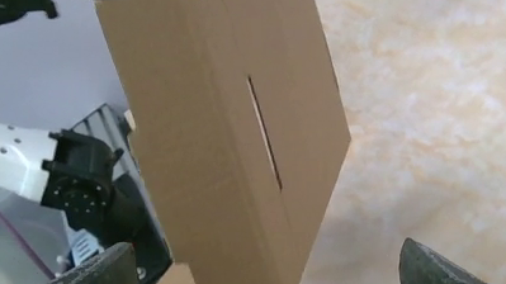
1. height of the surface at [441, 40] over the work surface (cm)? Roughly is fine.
~0 cm
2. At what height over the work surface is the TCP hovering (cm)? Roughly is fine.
~31 cm
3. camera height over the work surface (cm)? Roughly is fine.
~42 cm
